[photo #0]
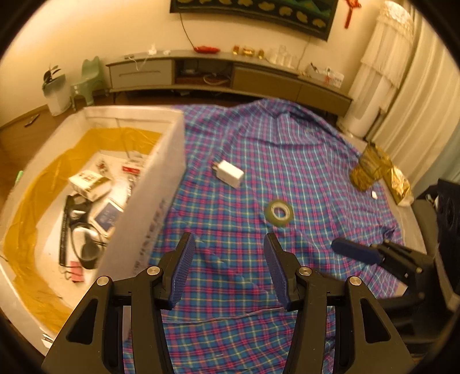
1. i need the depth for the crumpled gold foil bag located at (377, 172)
0.301 meters
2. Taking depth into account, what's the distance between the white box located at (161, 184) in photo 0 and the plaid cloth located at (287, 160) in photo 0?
0.282 meters
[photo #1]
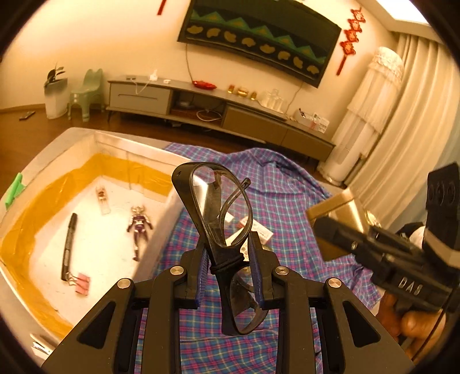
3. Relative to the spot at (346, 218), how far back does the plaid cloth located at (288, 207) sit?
0.340 meters
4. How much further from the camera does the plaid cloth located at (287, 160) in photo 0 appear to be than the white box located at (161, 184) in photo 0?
0.176 meters
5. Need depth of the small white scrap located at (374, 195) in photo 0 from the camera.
0.354 meters
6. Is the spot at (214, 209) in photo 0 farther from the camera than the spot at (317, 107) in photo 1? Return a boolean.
false
